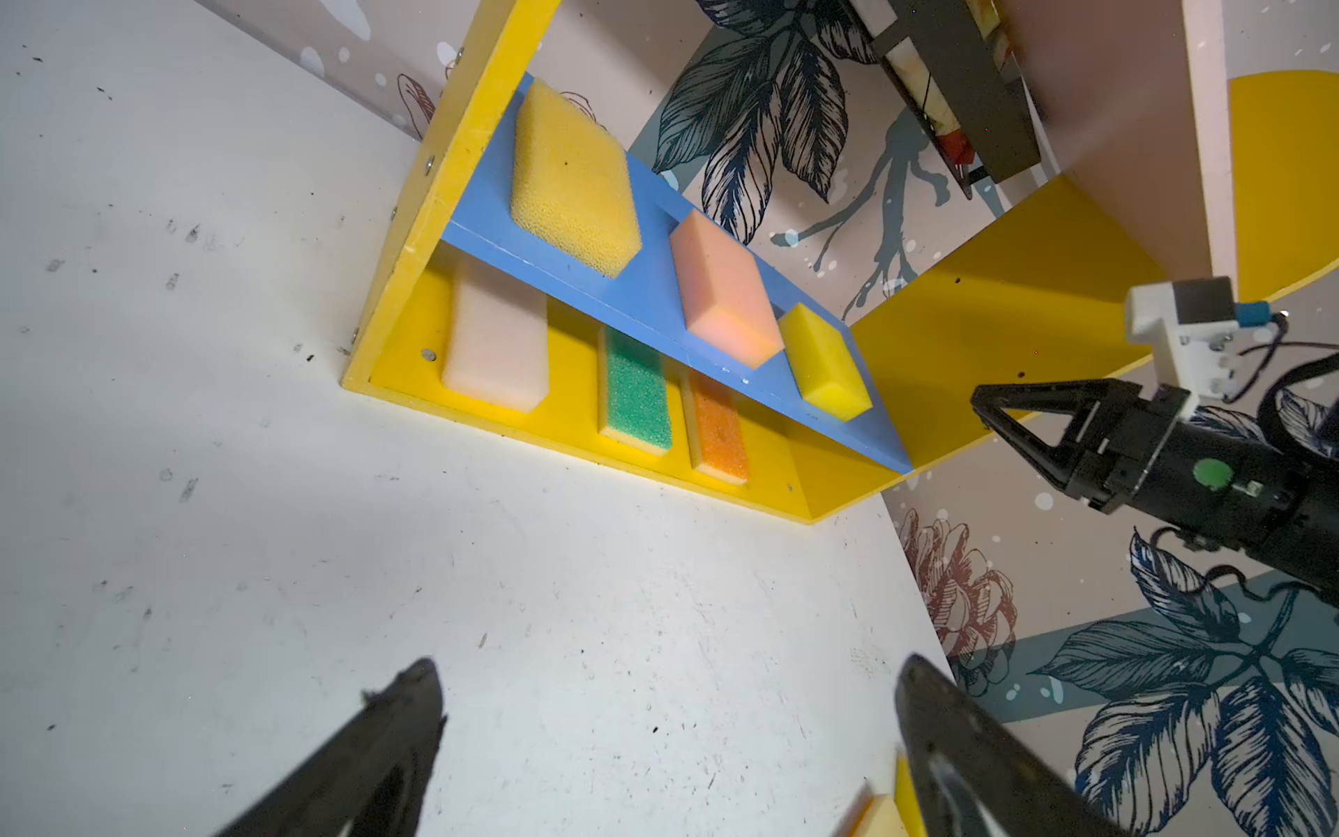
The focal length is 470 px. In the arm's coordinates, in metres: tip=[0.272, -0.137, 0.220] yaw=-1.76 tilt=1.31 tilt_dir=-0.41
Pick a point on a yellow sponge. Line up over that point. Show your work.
Yellow sponge: at (825, 370)
Where the gripper would land: (352, 799)
Gap right in the picture ≈ 0.201 m
Gap up in the picture ≈ 0.258 m
Picture right, in the arm's axes = (cos(yaw), sin(yaw)) = (cos(-1.76), sin(-1.76)) = (-0.188, -0.982)
Picture up, in the arm's axes = (-sin(yaw), cos(yaw)) = (0.982, -0.188)
Move = gap right * picture right + gap up * picture up = 0.201 * (-0.188, -0.982) + 0.258 * (0.982, -0.188) = (0.216, -0.246) m
Goal = tip + move = (0.272, -0.137) + (0.216, -0.246) = (0.488, -0.383) m
Length of the move = sqrt(0.216^2 + (-0.246)^2) = 0.327 m
Lined up before the move (within 0.02 m)? 0.327 >= 0.02, so no
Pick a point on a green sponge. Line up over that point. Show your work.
Green sponge: at (634, 402)
Where the gripper would land: (352, 799)
Gap right in the picture ≈ 0.113 m
Gap up in the picture ≈ 0.272 m
Picture right, in the arm's axes = (cos(yaw), sin(yaw)) = (cos(-1.76), sin(-1.76)) = (-0.188, -0.982)
Picture up, in the arm's axes = (-sin(yaw), cos(yaw)) = (0.982, -0.188)
Move = gap right * picture right + gap up * picture up = 0.113 * (-0.188, -0.982) + 0.272 * (0.982, -0.188) = (0.246, -0.162) m
Goal = tip + move = (0.272, -0.137) + (0.246, -0.162) = (0.518, -0.299) m
Length of the move = sqrt(0.246^2 + (-0.162)^2) = 0.295 m
Lined up before the move (within 0.02 m)? 0.295 >= 0.02, so no
